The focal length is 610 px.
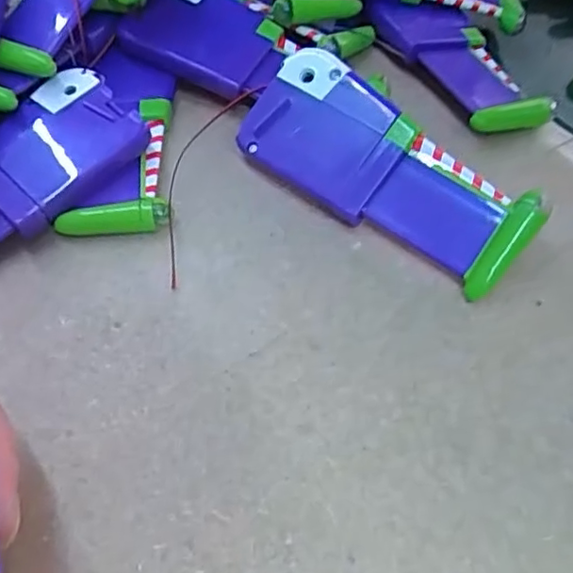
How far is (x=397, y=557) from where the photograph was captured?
175 millimetres

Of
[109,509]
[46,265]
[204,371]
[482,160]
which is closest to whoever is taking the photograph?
[109,509]

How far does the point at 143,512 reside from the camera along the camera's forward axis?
0.18 metres

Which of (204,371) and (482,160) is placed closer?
(204,371)

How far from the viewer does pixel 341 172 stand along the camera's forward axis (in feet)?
0.78

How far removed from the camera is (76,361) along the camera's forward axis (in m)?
0.21

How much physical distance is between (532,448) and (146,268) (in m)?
0.15

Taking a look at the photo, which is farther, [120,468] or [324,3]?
[324,3]

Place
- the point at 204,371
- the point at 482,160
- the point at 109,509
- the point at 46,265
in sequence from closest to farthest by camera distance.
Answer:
the point at 109,509 < the point at 204,371 < the point at 46,265 < the point at 482,160

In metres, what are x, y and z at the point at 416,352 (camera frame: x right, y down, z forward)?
(0.044, 0.023, 0.212)

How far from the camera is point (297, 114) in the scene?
0.809 ft

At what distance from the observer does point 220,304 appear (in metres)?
0.22

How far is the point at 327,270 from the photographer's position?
9.03 inches

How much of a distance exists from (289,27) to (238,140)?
0.07 m

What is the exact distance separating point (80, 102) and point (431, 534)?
0.665 feet

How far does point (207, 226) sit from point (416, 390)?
10.0 cm

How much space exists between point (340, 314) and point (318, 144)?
7.0 cm

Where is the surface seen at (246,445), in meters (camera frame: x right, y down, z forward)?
(-0.013, 0.050, 0.193)

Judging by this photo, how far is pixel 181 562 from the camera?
6.82 inches

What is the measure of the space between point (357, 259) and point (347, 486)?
8.5 centimetres

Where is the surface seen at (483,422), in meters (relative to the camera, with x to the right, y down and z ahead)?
(0.063, 0.043, 0.197)

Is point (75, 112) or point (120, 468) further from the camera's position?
point (75, 112)

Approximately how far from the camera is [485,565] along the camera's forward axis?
174 mm
